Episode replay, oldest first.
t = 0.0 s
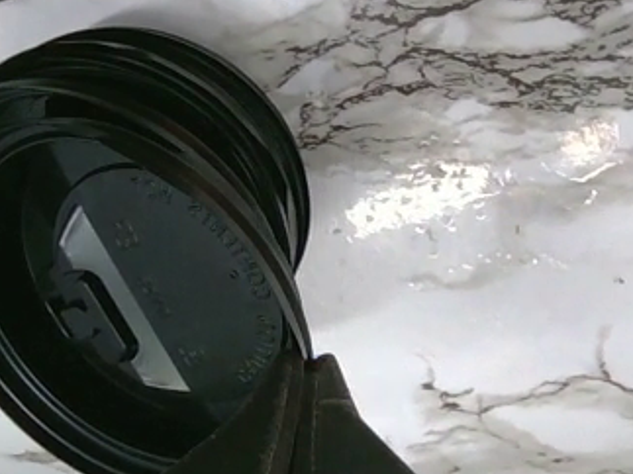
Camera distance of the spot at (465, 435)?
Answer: Somewhere near 24.6 cm.
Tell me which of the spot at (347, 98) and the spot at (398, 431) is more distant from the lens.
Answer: The spot at (398, 431), by depth.
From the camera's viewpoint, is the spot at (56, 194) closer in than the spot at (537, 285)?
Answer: Yes
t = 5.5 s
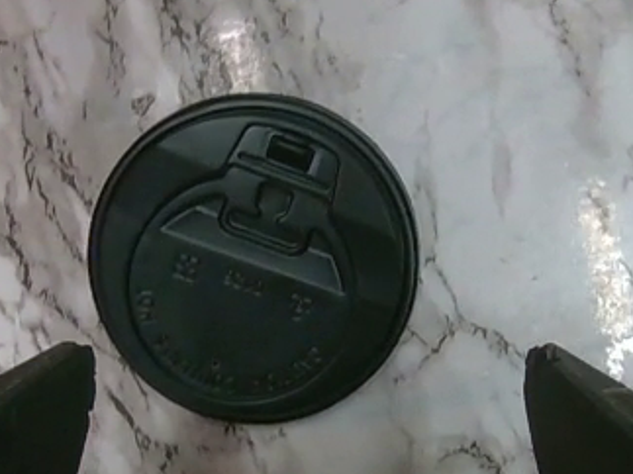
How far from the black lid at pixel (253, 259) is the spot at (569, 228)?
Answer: It comes to 8.8 cm.
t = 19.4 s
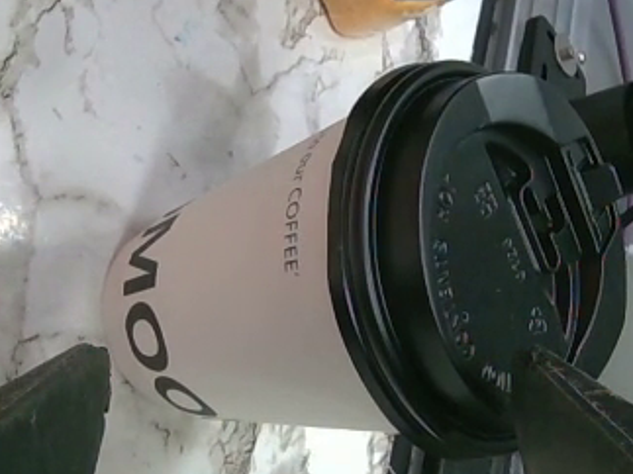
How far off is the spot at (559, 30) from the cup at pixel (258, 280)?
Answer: They're about 43.2 cm apart.
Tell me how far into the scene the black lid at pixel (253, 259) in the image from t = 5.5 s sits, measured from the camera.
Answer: Depth: 19.9 cm.
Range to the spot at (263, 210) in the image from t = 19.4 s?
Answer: It's about 17.3 cm away.
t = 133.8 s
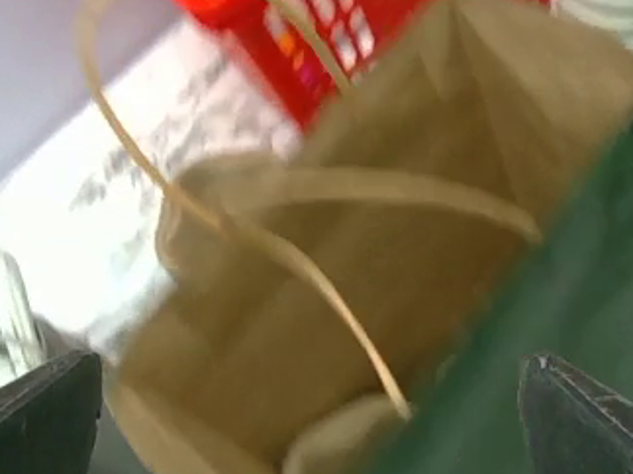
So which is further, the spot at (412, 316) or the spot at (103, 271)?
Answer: the spot at (103, 271)
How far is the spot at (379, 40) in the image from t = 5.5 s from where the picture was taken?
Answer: 21.0 cm.
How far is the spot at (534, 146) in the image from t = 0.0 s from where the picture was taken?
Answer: 20.0 cm or so.
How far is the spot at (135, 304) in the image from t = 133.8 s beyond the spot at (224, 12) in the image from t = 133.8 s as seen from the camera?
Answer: That's about 21.7 cm.
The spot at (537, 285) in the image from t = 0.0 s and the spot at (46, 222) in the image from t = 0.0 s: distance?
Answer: 13.3 cm
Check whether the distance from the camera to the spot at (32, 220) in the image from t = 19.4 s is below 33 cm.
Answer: Yes
